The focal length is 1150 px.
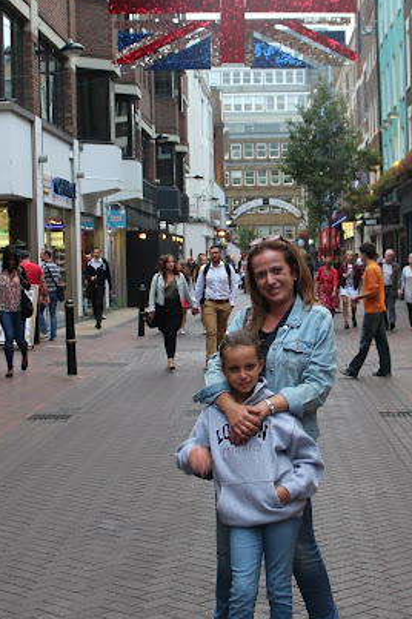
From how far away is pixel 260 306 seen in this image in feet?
14.8

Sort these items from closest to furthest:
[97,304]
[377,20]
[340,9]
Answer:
1. [340,9]
2. [97,304]
3. [377,20]

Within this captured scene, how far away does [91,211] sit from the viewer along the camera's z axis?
33.2 m

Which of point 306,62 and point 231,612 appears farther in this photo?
point 306,62

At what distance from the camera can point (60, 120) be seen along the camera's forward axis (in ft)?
97.1

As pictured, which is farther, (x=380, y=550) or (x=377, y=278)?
(x=377, y=278)

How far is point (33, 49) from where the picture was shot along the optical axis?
82.6ft

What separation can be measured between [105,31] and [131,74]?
4.61 metres

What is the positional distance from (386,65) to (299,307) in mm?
46306

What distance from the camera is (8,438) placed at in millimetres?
10805

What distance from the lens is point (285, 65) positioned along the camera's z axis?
2067 cm

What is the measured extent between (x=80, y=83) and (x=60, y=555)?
26302 millimetres

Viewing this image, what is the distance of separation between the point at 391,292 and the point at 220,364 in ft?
69.5

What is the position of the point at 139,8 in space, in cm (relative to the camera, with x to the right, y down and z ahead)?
(-124, -557, 2093)

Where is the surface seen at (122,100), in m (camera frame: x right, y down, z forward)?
(-2.69, -6.71, 36.51)

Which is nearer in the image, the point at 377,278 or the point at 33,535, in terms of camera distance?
the point at 33,535

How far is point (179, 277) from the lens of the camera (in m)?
17.5

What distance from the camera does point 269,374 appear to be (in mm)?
4327

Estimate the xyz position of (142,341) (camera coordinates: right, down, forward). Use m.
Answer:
(-1.28, 0.65, 23.07)

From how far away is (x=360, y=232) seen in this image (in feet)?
223

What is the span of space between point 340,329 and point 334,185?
101 feet

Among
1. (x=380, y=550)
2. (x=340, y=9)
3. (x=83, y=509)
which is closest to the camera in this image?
(x=380, y=550)

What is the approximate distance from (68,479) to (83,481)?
6.4 inches
